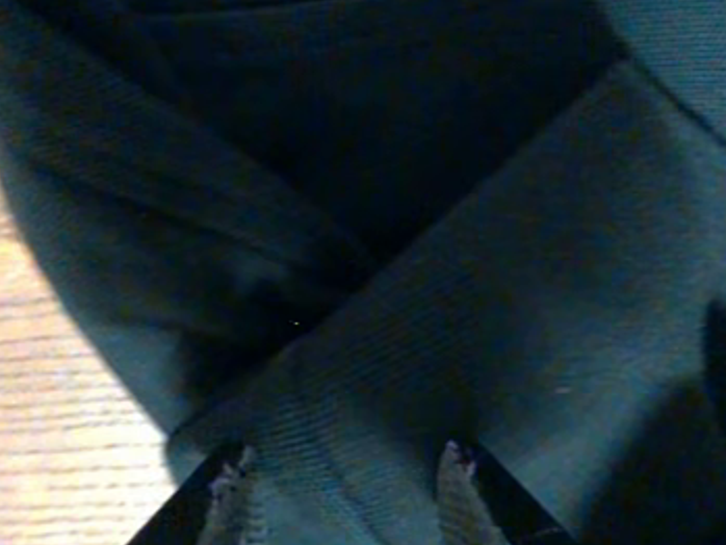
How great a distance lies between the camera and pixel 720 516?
126mm

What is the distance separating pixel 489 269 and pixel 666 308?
0.106 feet

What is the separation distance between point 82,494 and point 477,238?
0.098 meters

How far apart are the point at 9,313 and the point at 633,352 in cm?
11.2

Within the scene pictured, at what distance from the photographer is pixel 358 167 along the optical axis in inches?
4.38

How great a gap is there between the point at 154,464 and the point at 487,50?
101mm

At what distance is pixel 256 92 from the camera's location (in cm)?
10.7

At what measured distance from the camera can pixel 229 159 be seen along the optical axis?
10.1 cm

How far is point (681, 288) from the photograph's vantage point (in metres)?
0.113

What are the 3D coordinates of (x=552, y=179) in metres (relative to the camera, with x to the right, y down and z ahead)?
(0.029, -0.014, 0.105)

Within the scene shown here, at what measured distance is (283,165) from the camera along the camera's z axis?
0.111m

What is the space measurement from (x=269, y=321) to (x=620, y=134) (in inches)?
2.46

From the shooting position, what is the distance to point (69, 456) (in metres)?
0.137

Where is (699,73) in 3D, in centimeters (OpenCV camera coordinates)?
(5.3, -3.2, 10.6)

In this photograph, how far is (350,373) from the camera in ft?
0.326

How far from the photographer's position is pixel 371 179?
112 millimetres

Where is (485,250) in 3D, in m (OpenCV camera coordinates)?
(0.019, -0.003, 0.104)

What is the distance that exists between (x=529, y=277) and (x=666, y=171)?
2.9cm
